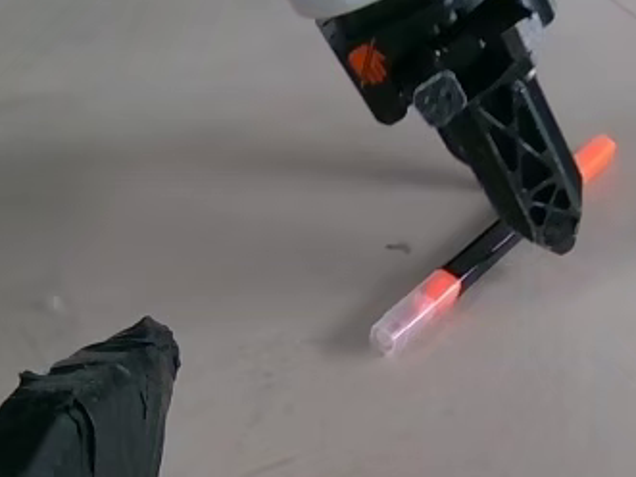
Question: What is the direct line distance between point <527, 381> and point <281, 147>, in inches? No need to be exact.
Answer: ~5 inches.

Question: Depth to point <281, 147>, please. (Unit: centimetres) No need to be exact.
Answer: ~29 centimetres.

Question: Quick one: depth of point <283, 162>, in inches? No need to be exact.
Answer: ~11 inches.

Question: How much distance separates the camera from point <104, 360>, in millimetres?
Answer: ~85 millimetres.

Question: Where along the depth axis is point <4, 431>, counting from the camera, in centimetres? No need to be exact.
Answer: ~7 centimetres.

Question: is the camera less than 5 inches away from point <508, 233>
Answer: No.

